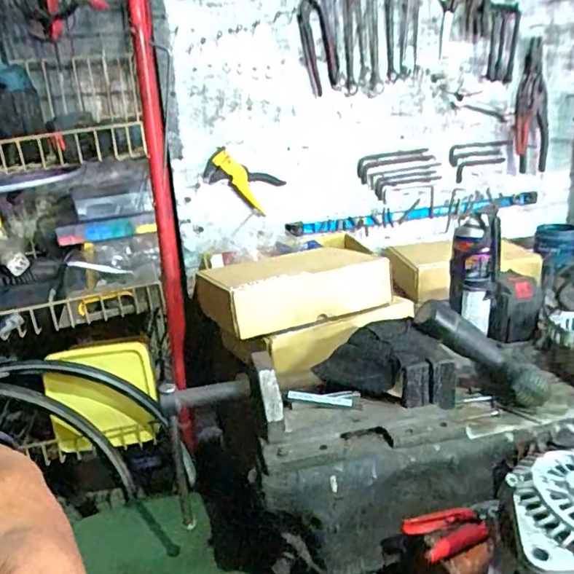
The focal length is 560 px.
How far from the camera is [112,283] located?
3.242 ft

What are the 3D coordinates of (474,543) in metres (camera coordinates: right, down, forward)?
(0.209, 0.286, 0.620)

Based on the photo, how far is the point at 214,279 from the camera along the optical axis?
90.4 cm

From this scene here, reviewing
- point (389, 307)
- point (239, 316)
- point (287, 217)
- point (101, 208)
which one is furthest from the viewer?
point (287, 217)

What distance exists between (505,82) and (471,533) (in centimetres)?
114.9

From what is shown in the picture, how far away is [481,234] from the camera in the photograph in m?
0.89

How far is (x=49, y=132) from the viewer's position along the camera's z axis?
889 mm

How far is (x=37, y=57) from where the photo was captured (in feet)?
3.64

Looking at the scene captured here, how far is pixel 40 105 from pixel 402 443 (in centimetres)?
96.8

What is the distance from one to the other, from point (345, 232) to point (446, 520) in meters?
0.80

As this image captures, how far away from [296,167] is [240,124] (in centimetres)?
16.4

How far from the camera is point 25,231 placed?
123.6 centimetres

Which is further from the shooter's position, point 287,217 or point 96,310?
point 287,217

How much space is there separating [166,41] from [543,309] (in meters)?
0.88

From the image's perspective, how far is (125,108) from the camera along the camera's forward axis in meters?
1.18

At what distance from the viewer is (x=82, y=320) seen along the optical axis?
0.99m

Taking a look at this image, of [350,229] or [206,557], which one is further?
[350,229]

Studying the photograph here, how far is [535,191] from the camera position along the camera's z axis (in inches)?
54.79

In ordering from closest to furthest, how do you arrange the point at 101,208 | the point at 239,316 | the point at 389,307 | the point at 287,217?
the point at 239,316 < the point at 389,307 < the point at 101,208 < the point at 287,217

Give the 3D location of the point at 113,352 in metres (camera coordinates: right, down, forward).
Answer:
(-0.325, 0.122, 1.042)

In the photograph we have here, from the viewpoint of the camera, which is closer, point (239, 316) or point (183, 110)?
point (239, 316)

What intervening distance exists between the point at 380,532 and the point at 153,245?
0.63 meters

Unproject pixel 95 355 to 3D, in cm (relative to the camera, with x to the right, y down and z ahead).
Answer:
(-35.7, 12.9, 103.6)
